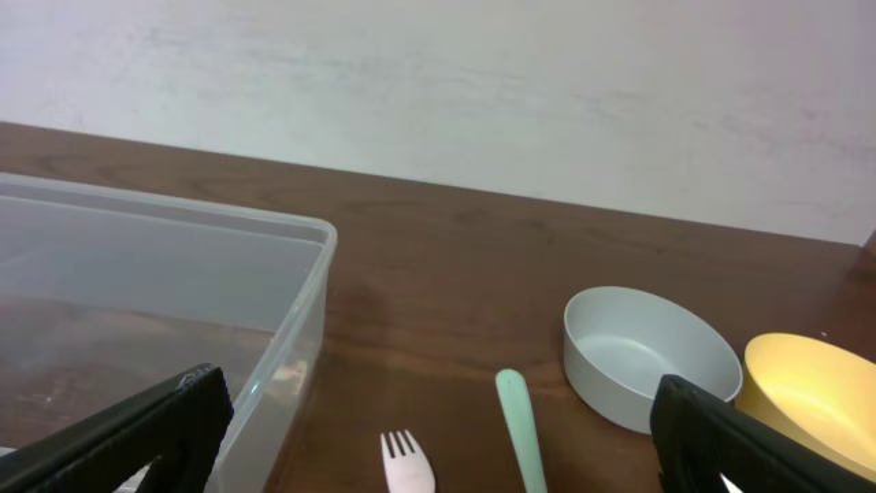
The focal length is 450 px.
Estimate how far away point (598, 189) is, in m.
0.60
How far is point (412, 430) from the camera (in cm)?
28.2
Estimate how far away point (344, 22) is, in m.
0.52
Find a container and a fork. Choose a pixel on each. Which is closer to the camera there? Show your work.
Container: at (637, 340), depth ≈ 36.6 cm
Fork: at (405, 467), depth ≈ 24.8 cm
Comparison: 24.8 < 36.6
Answer: fork
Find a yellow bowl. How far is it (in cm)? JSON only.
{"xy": [808, 396], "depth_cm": 33.3}
